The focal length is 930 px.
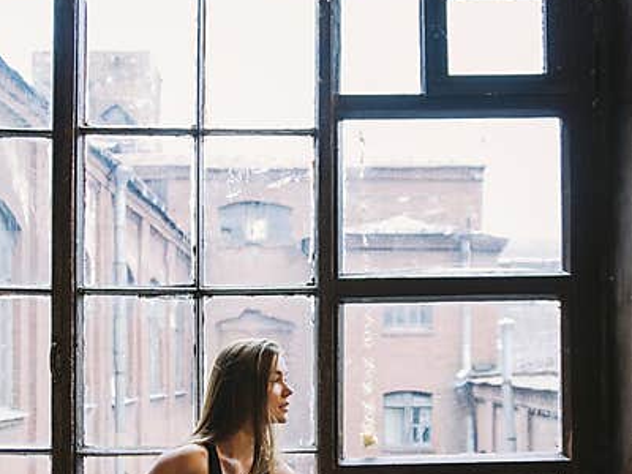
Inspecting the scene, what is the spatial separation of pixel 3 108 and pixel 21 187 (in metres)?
0.22

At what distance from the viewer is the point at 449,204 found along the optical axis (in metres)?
2.68

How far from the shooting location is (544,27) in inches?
107

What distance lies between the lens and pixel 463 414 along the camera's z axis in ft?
8.54

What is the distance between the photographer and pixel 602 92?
2.66 metres

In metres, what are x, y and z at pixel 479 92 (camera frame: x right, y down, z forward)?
(0.46, -0.40, 2.68)

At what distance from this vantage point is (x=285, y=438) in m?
2.58

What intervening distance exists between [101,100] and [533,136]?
122cm

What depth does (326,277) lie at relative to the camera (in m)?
2.61

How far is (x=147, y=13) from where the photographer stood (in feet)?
8.94

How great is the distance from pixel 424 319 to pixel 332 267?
30 centimetres

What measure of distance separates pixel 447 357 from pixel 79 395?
104 centimetres

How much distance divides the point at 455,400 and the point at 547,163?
72cm

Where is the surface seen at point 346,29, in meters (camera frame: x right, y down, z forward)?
(0.09, -0.58, 2.73)

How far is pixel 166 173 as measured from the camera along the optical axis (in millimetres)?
2676

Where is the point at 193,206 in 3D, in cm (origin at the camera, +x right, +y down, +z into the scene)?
(-34, -8, 265)

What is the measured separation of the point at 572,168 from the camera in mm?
2664

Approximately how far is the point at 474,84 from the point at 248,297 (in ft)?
2.86
